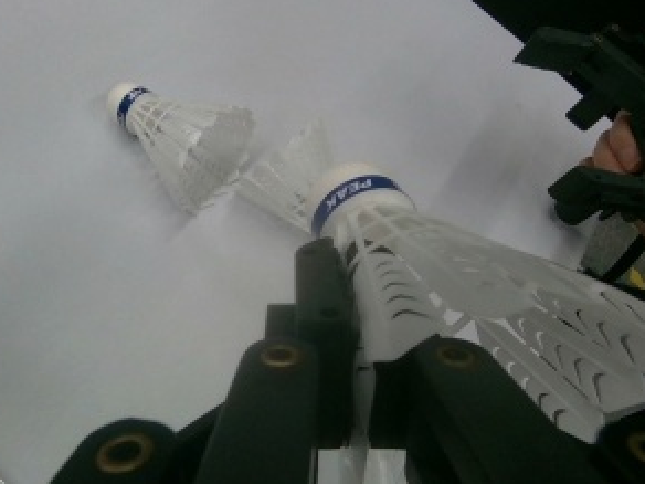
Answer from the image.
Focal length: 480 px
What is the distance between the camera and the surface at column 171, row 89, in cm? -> 29.7
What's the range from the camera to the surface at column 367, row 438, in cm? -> 7.8
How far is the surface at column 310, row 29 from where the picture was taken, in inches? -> 14.5
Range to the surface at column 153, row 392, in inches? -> 8.7
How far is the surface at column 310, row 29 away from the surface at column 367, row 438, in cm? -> 35.1
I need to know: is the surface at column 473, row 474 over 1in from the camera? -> Yes.
